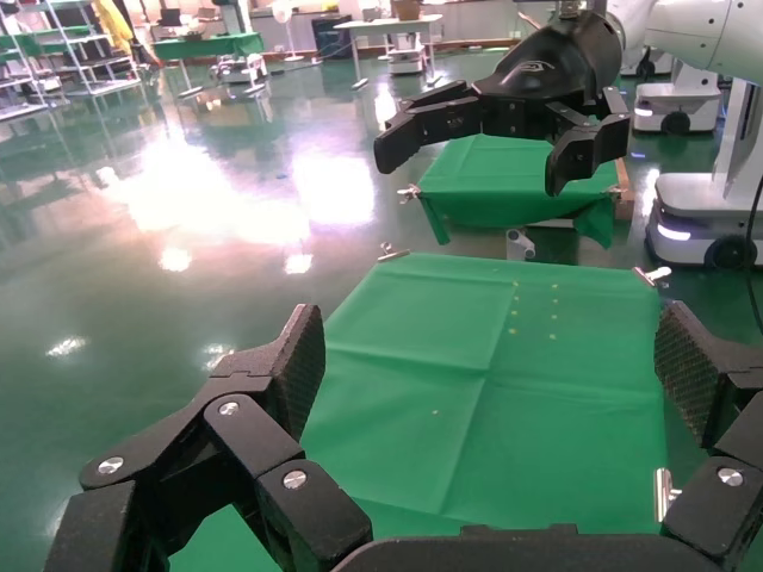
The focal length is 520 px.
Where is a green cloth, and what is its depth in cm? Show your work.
Location: (510, 179)
Edge pixels: (420, 189), (607, 193)
Apparent size = sqrt((607 - 420)**2 + (193 - 189)**2) = 187 px
Actual size ~ 52.2 cm
Distance from the camera = focal length * actual size / apparent size = 520 * 52.2 / 187 = 145.2 cm
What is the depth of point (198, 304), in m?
2.093
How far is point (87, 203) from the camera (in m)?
2.964
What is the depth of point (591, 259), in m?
2.157
